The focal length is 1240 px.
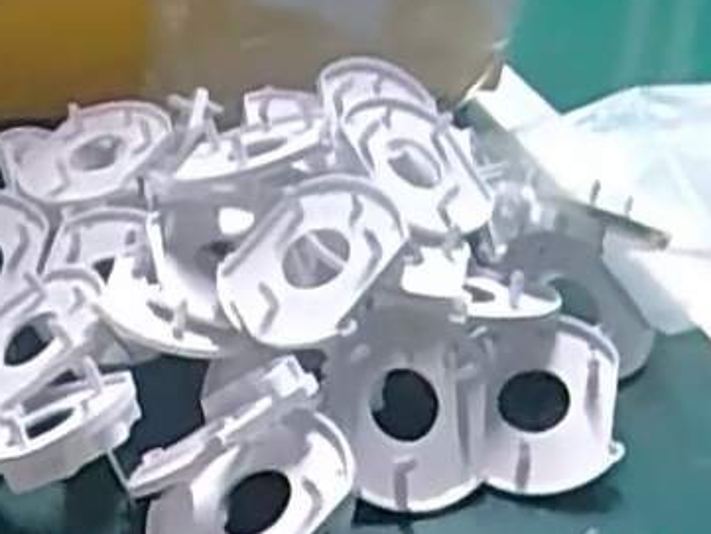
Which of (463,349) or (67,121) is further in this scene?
(67,121)

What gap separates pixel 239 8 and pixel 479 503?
348 mm

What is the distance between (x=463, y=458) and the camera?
17.18 inches

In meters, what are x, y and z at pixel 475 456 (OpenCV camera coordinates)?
(0.042, 0.067, 0.439)

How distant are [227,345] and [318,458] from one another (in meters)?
0.072

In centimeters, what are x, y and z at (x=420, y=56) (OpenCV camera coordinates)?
(3.9, -12.8, 75.2)

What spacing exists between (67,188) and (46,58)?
0.183 meters

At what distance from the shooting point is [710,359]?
53.4 cm

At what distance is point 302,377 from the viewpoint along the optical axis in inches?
16.16

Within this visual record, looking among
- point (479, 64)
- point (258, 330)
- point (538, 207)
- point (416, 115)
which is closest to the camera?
point (258, 330)

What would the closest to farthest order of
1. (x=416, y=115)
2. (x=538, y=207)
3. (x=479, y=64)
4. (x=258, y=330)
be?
(x=258, y=330) < (x=538, y=207) < (x=416, y=115) < (x=479, y=64)

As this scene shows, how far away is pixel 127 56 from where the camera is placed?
70.0 cm

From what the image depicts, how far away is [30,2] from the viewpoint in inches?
22.95

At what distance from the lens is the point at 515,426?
44.7 cm

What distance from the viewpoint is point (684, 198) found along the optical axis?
1.882ft

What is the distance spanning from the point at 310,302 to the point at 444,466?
0.073 meters

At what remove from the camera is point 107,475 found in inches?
15.97

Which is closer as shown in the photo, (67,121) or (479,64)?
(67,121)

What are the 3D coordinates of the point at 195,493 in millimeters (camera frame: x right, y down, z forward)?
(-51, 72, 395)

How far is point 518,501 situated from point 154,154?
0.226 m

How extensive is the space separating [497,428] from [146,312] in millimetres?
134

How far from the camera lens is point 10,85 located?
738 millimetres

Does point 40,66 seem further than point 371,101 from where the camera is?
Yes
